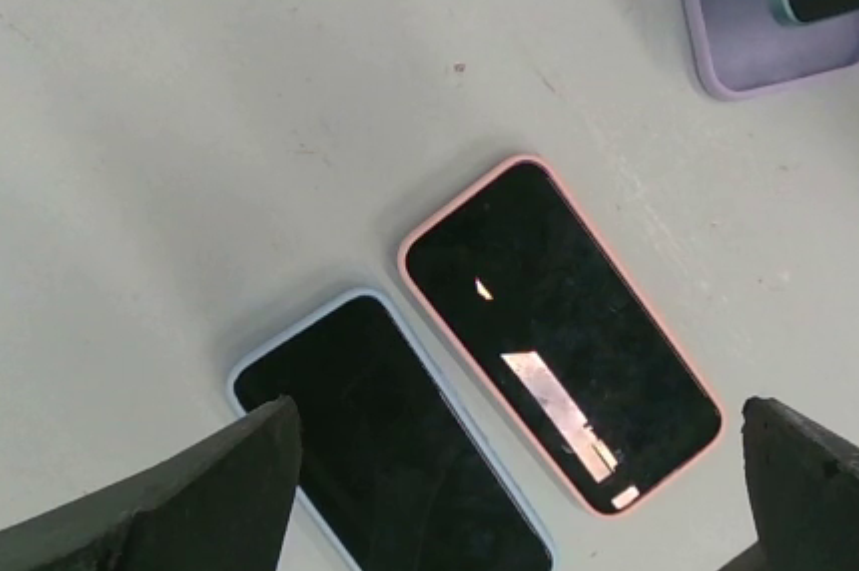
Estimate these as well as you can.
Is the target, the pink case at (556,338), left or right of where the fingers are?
Right

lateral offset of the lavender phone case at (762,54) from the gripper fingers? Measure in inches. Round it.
Right 4 inches

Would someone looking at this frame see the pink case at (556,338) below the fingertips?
No

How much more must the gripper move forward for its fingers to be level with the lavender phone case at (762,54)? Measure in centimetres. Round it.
Approximately 22 centimetres

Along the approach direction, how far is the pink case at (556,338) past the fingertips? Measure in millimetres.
Approximately 122 millimetres

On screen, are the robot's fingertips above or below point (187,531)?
Above

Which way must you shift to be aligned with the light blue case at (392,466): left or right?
Left

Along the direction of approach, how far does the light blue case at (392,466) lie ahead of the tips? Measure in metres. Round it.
Approximately 0.08 metres

